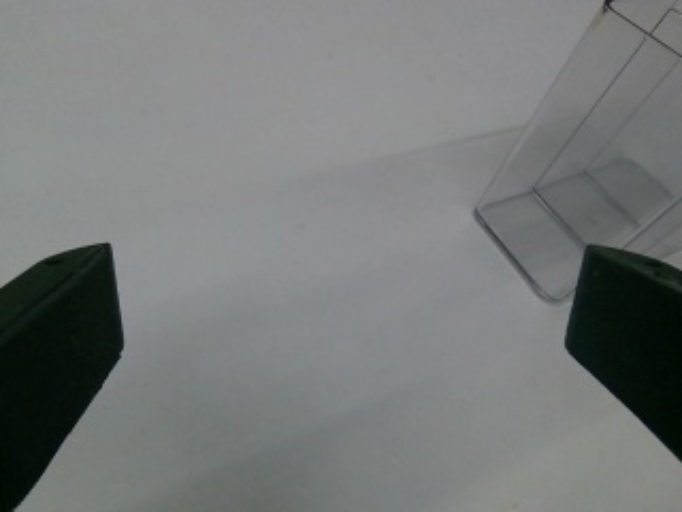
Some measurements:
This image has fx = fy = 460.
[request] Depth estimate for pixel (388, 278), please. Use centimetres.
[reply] 19.9
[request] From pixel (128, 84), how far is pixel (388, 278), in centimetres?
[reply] 17.0
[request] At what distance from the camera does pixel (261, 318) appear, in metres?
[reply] 0.175
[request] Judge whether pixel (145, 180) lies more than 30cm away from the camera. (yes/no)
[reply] No
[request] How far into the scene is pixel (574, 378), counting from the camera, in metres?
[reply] 0.189
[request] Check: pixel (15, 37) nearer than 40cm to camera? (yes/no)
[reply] Yes
